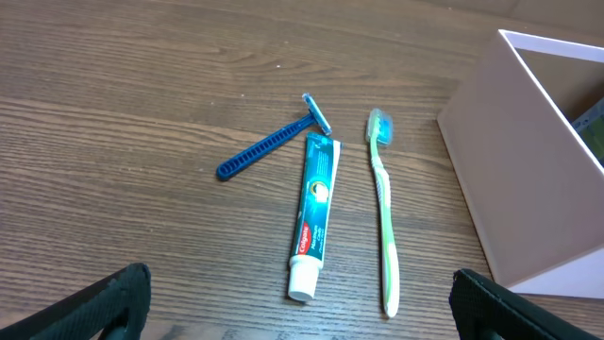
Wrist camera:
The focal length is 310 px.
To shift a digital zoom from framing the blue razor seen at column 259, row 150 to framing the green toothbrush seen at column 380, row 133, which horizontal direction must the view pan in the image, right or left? right
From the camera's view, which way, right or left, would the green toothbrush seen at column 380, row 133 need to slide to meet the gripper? left
